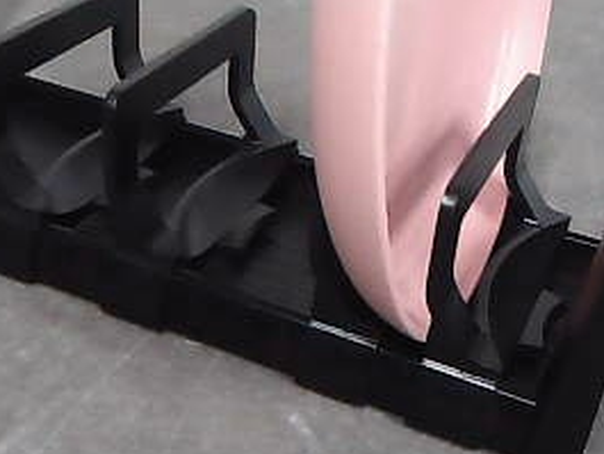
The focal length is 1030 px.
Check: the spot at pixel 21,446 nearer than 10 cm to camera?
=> No
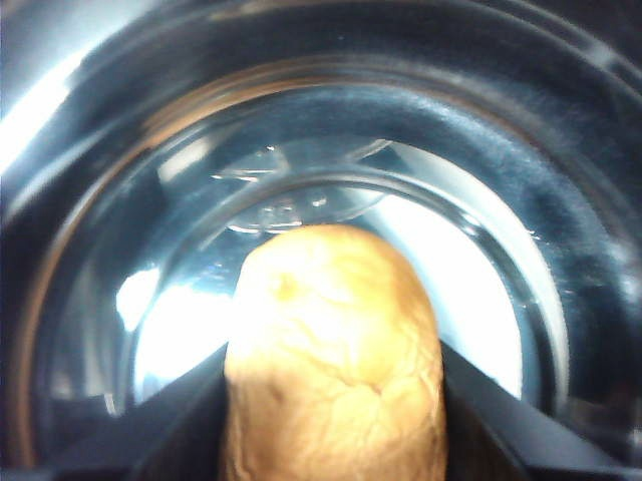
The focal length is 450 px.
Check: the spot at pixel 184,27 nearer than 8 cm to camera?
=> No
